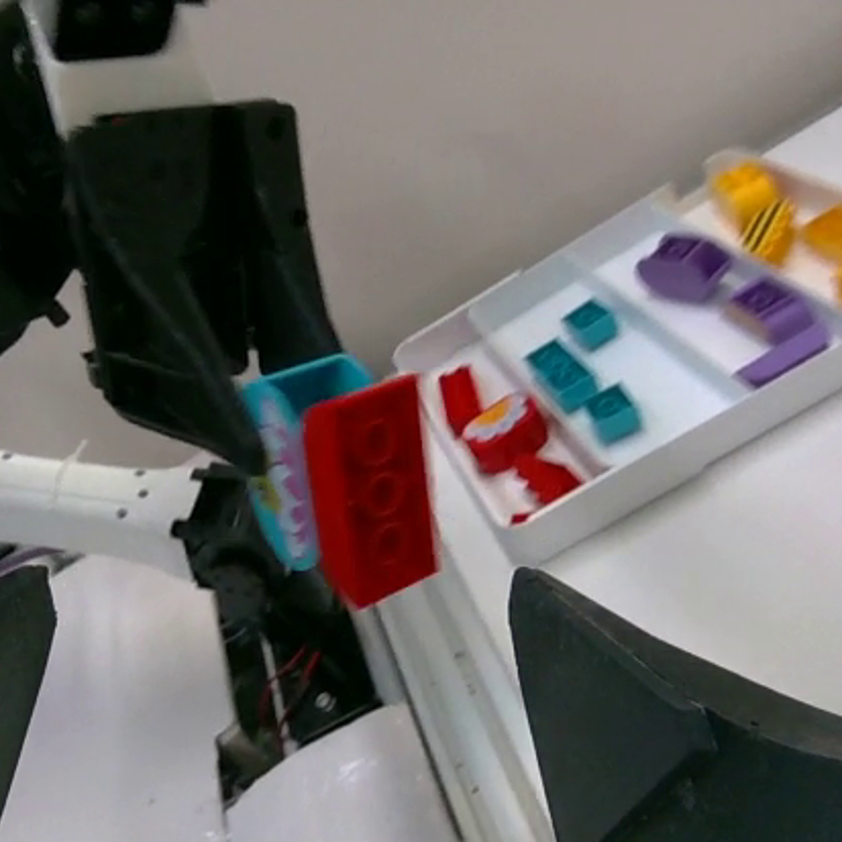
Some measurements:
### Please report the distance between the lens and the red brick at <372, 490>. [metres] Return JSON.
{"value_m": 0.220}

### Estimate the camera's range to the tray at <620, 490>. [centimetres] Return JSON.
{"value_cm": 51.5}

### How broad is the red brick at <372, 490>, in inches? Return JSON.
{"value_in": 1.3}

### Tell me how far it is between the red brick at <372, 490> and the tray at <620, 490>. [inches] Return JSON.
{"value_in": 13.7}

